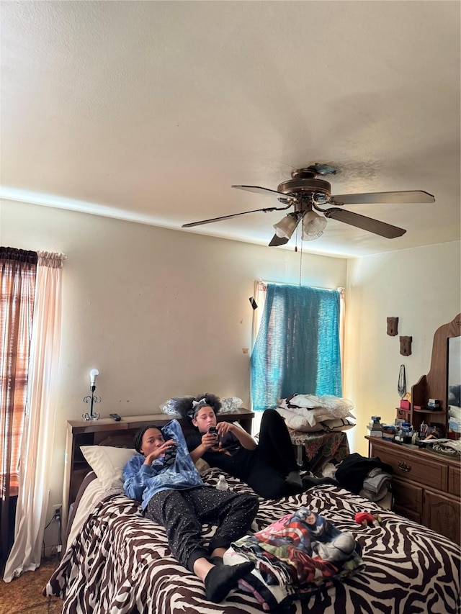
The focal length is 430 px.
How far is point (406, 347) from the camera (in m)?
4.277
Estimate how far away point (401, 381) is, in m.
4.316
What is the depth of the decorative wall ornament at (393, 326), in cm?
444.9
